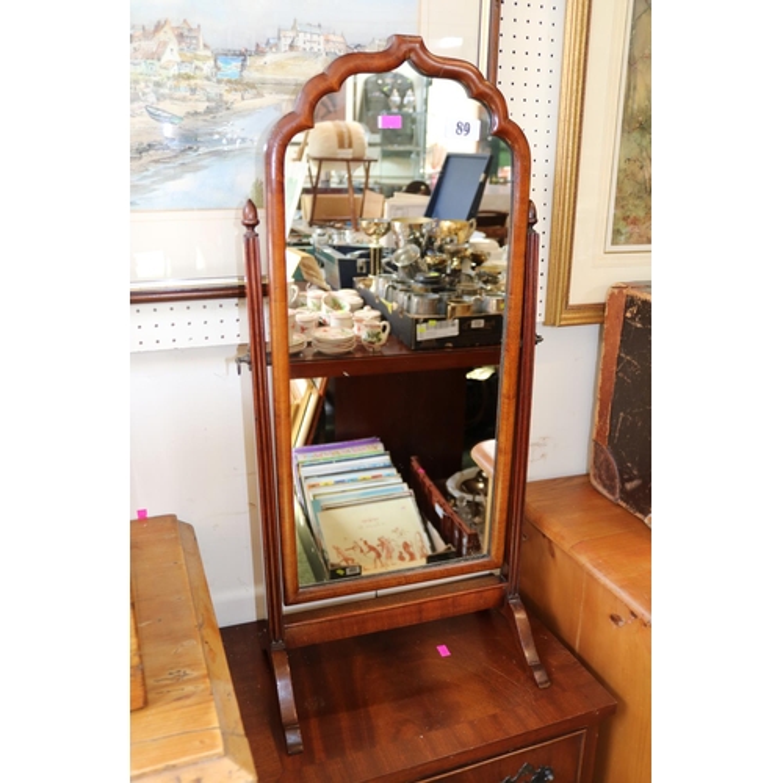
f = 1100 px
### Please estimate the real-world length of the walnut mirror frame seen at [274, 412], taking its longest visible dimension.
85 cm

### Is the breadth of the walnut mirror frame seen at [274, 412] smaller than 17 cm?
no

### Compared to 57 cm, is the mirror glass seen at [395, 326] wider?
no

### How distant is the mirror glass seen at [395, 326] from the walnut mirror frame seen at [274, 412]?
18 cm

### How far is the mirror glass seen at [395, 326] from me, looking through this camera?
128 cm

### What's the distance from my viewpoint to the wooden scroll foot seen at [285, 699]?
127 cm

